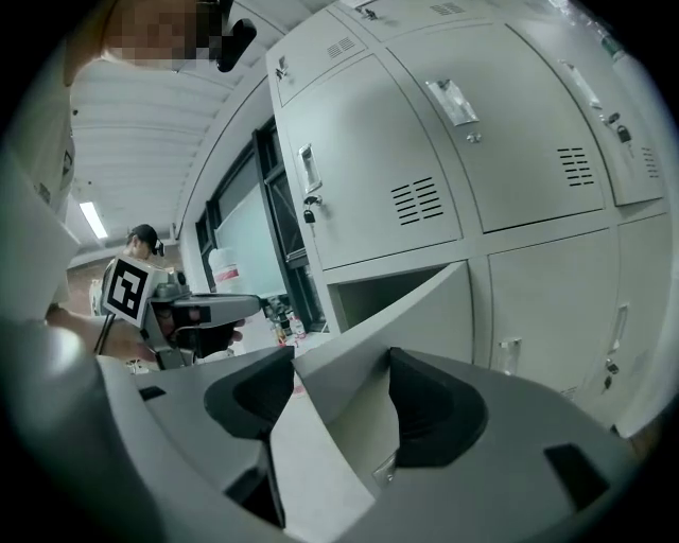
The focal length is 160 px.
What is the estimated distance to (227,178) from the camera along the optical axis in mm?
1831

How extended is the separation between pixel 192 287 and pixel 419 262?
4033 millimetres

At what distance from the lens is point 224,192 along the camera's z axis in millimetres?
2051

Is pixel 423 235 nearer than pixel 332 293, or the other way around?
pixel 423 235

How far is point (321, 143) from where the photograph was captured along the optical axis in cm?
27.5

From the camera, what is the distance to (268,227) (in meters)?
1.379

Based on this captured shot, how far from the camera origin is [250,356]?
6.9 centimetres

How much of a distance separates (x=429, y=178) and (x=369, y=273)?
18.2 cm

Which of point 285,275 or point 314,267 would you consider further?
point 285,275

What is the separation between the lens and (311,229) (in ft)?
1.080

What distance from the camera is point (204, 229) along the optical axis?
2.707 meters

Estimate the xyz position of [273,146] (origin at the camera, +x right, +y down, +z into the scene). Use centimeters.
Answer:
(-72.3, -134.2, 140.5)

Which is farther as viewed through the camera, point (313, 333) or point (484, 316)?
point (313, 333)

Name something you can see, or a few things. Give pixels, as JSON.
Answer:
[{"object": "open locker door", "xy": [422, 310]}]

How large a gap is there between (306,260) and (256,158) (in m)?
1.192

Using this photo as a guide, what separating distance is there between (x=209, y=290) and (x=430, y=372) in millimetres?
3815

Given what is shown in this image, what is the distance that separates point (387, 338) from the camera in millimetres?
96

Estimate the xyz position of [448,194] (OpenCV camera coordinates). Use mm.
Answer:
(157, -111, 195)
